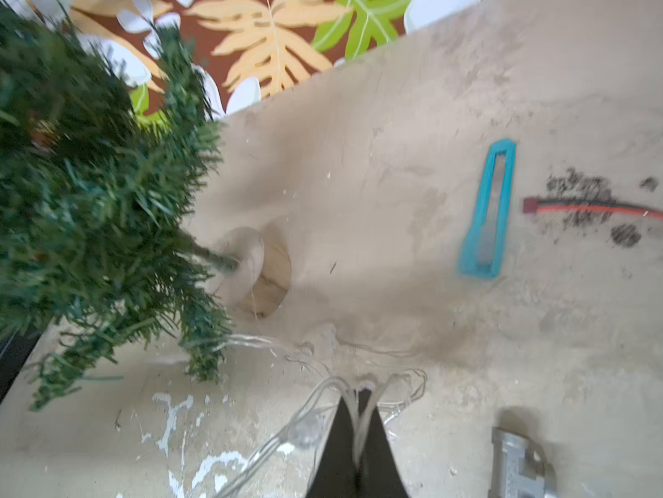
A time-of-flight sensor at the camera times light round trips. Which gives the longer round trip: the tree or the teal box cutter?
the teal box cutter
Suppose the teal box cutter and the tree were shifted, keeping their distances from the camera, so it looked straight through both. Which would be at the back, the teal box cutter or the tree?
the teal box cutter
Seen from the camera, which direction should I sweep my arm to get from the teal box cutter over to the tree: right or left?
left
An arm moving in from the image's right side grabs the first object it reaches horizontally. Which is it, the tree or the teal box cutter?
the teal box cutter
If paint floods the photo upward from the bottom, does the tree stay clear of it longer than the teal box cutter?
yes
